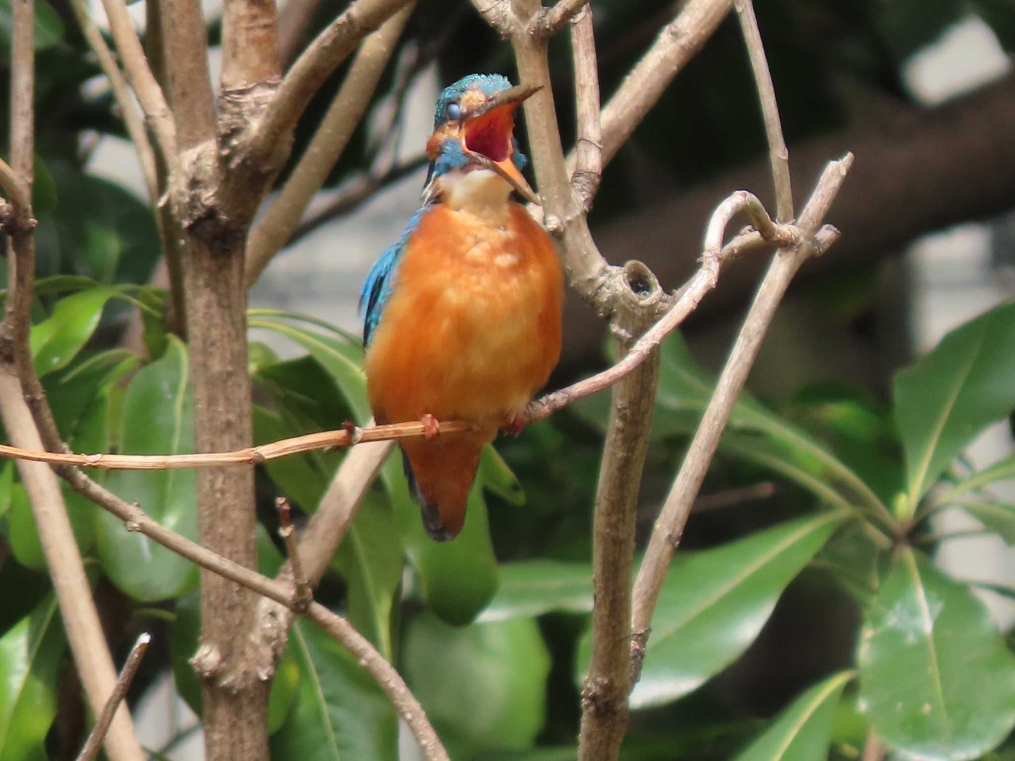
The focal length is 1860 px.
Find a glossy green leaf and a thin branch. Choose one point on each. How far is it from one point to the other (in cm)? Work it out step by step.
Glossy green leaf: at (720, 606), depth ≈ 71.0 cm
Thin branch: at (725, 405), depth ≈ 49.4 cm
Offset across the image ≈ 8.3 cm
Depth offset = 71.0 - 49.4 = 21.6 cm
Total distance = √(offset across the image² + depth offset²) = √(8.3² + 21.6²) = 23.1 cm
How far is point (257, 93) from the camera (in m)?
0.528
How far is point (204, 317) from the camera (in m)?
0.546
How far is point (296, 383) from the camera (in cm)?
67.7
